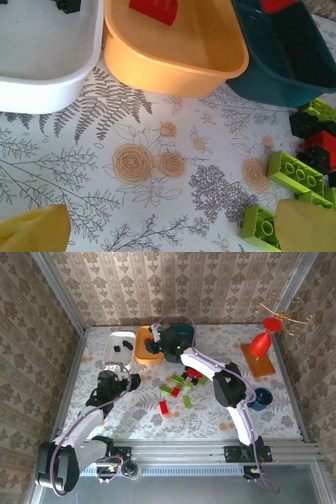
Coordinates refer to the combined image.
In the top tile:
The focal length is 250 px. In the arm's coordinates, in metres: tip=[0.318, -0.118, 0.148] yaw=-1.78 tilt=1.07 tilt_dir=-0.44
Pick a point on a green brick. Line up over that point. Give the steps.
Green brick: at (260, 228)
Spot straight below the gripper: (109, 250)
Offset right in the picture ~ 0.137 m
Offset up in the picture ~ 0.020 m
Picture right, in the arm's axes = (cos(yaw), sin(yaw)) = (cos(-1.78), sin(-1.78)) = (-0.208, -0.978)
Picture up, in the arm's axes = (-sin(yaw), cos(yaw)) = (0.978, -0.208)
Move = offset right * picture right + offset up * picture up = 0.137 * (-0.208, -0.978) + 0.020 * (0.978, -0.208) = (-0.009, -0.138) m
Target = tip + move = (0.318, -0.118) + (-0.009, -0.138) = (0.309, -0.256) m
Length of the move = sqrt((-0.009)**2 + (-0.138)**2) = 0.138 m
Lined up before the move (within 0.02 m)? 0.138 >= 0.02, so no
